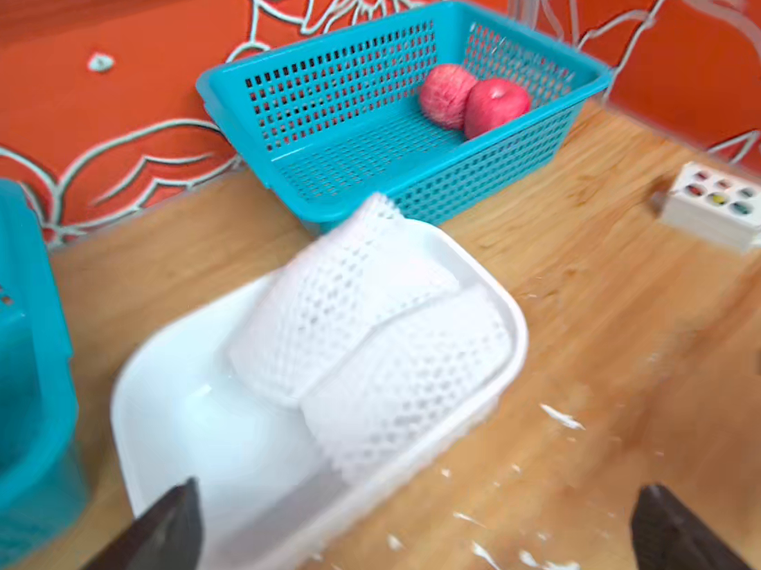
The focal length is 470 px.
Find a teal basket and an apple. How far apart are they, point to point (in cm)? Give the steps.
Teal basket: at (314, 106), depth ≈ 54.7 cm
Apple: at (498, 100), depth ≈ 49.8 cm
Offset across the image ≈ 20.8 cm
Depth offset = 54.7 - 49.8 = 4.9 cm
Total distance = √(offset across the image² + depth offset²) = √(20.8² + 4.9²) = 21.4 cm
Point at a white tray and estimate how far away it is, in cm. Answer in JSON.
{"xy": [194, 426], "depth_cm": 32.2}
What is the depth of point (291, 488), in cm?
30.1
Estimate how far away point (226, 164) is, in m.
0.559
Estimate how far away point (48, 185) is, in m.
0.448
